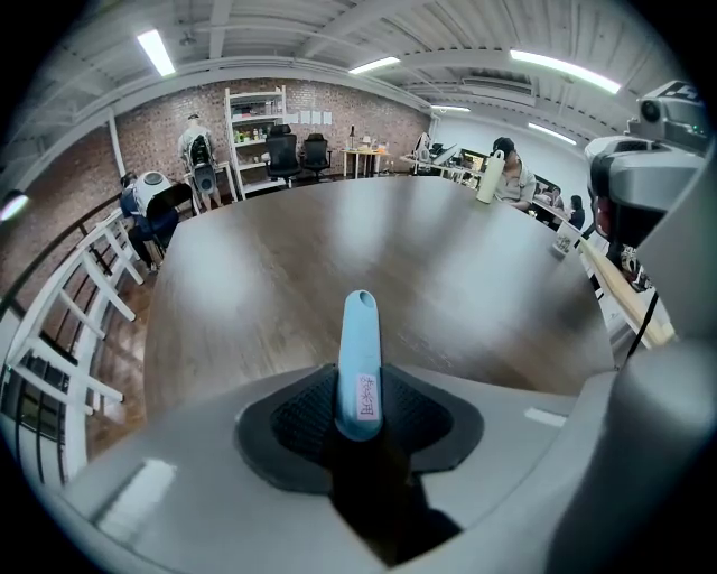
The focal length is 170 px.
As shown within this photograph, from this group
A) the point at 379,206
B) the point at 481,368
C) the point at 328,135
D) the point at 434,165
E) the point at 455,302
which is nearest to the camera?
the point at 481,368

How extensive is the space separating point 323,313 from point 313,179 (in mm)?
4535

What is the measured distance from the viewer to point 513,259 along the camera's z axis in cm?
25.2

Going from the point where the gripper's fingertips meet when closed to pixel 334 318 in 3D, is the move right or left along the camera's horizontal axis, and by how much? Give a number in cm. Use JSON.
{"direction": "left", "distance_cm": 3.0}

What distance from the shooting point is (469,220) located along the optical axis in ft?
1.190

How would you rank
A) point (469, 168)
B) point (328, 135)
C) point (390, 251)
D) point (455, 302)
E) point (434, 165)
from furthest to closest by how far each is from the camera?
1. point (469, 168)
2. point (328, 135)
3. point (434, 165)
4. point (390, 251)
5. point (455, 302)

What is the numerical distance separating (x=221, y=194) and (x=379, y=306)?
13.823 ft

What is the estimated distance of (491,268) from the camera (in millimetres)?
222

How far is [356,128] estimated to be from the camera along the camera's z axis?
3.596 meters

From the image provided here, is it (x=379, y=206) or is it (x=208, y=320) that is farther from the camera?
(x=379, y=206)

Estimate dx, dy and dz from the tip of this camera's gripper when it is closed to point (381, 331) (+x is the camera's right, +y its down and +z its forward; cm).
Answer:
(1.1, -1.4, 3.0)

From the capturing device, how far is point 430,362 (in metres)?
0.121

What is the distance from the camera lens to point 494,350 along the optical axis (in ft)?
0.418

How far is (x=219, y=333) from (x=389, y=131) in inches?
244.42

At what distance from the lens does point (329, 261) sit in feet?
0.668

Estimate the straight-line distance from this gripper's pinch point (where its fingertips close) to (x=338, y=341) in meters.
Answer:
0.033

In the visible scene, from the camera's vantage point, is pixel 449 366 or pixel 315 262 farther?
pixel 315 262

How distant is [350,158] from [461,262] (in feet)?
17.130

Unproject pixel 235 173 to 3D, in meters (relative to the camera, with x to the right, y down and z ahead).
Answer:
(-2.376, -2.150, 2.470)

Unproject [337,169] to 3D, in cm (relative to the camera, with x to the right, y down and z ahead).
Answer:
(-60.4, -319.3, 414.6)

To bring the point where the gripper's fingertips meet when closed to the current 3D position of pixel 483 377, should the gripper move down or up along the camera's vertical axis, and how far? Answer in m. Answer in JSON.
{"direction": "down", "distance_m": 0.022}

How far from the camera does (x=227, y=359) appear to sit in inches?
4.25

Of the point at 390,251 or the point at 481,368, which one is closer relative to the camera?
the point at 481,368

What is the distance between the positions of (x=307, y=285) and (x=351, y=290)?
4.6cm

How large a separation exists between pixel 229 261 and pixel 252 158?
401.6cm

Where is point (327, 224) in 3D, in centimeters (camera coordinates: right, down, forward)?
(-5.4, -10.3, 27.7)

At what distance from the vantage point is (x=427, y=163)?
1815 millimetres
